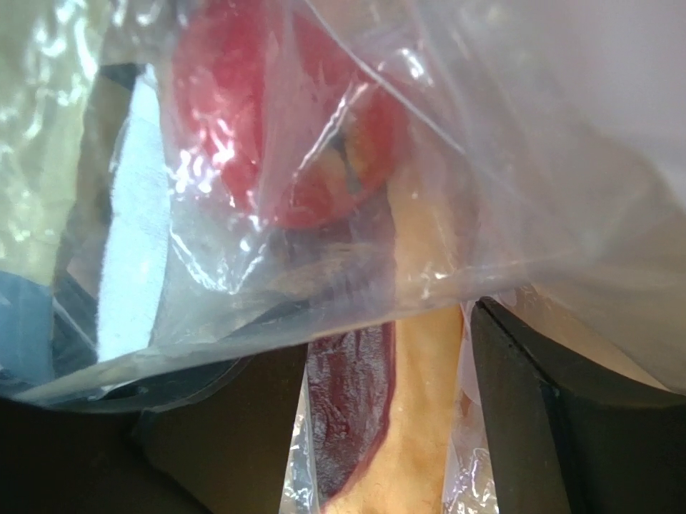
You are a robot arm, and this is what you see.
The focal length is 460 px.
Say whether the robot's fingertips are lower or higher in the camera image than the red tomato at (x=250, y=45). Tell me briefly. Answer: In the camera image, the robot's fingertips appear lower than the red tomato at (x=250, y=45).
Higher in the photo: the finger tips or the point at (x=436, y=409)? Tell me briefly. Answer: In the photo, the finger tips appear higher than the point at (x=436, y=409).
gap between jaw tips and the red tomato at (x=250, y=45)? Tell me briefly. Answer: 9.4 cm.
